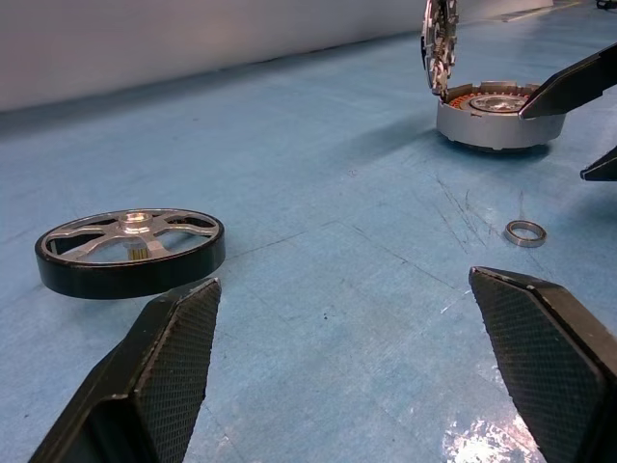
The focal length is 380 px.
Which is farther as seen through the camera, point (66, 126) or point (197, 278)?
point (66, 126)

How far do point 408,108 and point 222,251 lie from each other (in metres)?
0.287

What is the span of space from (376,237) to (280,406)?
113mm

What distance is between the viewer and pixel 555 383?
7.0 centimetres

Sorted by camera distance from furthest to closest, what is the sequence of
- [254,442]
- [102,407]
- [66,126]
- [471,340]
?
1. [66,126]
2. [471,340]
3. [254,442]
4. [102,407]

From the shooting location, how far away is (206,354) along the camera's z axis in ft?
0.309

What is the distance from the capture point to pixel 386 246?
0.215m

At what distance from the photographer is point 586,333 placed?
0.066 m

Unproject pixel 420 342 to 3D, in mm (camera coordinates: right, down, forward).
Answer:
(48, 47, 163)

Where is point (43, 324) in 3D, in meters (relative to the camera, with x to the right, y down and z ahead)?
(-0.125, 0.043, 0.179)

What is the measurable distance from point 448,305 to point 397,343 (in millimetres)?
35

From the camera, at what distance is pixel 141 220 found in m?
0.202

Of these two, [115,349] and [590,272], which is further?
[590,272]

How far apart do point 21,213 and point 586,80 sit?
0.390 meters

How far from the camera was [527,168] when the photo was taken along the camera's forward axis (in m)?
0.280

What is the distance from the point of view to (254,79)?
521mm

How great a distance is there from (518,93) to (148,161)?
0.331 metres

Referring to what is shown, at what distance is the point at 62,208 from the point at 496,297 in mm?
285

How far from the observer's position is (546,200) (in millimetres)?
244

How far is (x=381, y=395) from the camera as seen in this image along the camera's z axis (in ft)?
0.470

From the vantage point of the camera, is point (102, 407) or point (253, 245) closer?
point (102, 407)

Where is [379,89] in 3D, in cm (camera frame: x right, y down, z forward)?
(8.6, -17.5, 46.1)

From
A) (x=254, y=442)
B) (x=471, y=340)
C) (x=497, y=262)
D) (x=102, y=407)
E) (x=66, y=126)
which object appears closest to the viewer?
(x=102, y=407)
